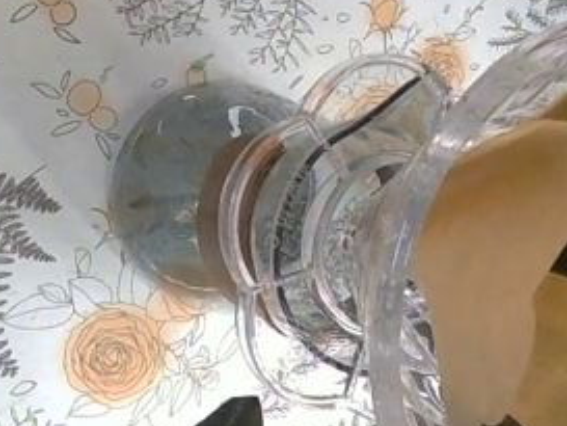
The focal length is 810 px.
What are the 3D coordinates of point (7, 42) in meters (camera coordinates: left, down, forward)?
(0.093, -0.057, 0.297)

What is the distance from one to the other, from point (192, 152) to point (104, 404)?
4.14 inches

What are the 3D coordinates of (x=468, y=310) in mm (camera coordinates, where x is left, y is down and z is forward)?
(-29, 15, 125)

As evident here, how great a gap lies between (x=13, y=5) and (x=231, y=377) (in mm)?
164

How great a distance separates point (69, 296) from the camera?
31.4cm

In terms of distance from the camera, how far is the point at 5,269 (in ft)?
0.996

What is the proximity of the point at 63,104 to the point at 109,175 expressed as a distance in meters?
0.029

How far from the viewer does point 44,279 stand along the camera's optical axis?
31.0 centimetres

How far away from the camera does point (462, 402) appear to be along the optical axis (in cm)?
12.5

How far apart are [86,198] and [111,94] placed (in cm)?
3.9

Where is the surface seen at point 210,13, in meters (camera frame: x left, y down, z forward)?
(0.027, -0.075, 0.325)

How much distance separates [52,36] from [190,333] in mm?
123

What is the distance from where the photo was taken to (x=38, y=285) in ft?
1.014

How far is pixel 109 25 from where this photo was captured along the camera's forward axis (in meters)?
0.310

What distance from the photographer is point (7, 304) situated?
0.305 metres

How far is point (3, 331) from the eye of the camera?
1.002 feet

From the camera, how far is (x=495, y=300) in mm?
125

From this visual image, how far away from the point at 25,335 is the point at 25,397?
0.96 inches
